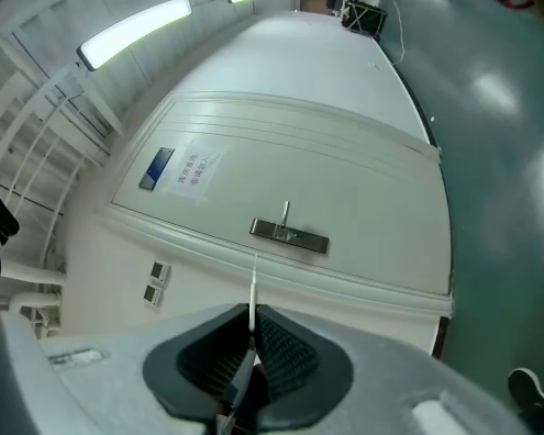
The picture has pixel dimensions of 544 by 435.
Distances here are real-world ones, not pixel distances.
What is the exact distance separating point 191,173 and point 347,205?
767 mm

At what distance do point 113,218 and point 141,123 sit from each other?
2.418 ft

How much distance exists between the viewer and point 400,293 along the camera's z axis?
60.5 centimetres

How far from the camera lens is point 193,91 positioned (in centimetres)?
97.7

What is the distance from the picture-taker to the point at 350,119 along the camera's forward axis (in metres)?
0.912

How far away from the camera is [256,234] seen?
2.218ft

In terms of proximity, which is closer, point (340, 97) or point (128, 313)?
point (128, 313)

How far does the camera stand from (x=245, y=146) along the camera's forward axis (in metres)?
0.819

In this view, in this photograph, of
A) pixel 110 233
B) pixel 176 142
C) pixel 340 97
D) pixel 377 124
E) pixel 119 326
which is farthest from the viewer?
pixel 340 97

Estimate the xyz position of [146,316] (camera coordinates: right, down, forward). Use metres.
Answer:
(-0.528, 0.432, 0.531)

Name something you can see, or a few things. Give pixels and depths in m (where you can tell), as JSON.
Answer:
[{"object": "key", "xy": [254, 289]}, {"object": "lock plate", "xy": [289, 234], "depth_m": 0.678}]

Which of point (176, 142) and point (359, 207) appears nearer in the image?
point (359, 207)

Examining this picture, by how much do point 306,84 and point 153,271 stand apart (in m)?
1.509

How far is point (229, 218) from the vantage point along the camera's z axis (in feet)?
2.295

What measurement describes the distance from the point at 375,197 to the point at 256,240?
60.5cm

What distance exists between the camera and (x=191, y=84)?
1.036m

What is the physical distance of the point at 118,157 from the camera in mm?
799

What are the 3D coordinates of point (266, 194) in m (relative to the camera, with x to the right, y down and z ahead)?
(-0.024, -0.101, 0.739)
